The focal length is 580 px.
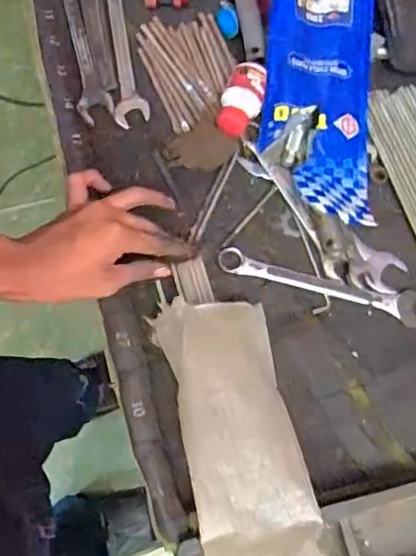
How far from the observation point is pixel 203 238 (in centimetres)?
56.4

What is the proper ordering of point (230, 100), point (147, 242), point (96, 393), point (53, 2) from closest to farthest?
point (147, 242) → point (230, 100) → point (53, 2) → point (96, 393)

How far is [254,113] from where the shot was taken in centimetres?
55.8

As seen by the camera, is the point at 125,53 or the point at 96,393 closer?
the point at 125,53

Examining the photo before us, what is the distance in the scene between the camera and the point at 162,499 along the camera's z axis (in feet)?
1.56

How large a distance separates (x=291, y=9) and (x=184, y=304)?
31.2cm

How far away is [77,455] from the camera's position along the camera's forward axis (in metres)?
1.25

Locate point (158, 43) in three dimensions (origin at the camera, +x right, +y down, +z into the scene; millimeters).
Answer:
(-52, -248, 604)

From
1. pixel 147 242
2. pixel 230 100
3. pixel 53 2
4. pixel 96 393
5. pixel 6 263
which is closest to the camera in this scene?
pixel 6 263

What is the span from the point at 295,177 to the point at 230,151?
0.226 feet

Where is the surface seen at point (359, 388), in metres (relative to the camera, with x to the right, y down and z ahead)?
(0.132, 0.096, 0.521)

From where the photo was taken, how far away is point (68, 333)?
124.3 cm

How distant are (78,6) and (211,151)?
0.758 ft

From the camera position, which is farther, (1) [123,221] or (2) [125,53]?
(2) [125,53]

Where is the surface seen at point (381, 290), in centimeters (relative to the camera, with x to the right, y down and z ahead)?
(16.0, 1.1, 54.6)

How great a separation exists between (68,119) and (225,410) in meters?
0.33

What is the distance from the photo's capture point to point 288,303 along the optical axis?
0.55 m

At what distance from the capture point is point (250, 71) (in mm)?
551

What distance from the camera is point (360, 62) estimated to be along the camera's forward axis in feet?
1.88

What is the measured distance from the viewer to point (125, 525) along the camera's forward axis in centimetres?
113.2

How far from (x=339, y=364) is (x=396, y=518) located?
0.428 feet

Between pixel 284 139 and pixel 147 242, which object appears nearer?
pixel 147 242

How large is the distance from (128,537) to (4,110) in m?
1.00
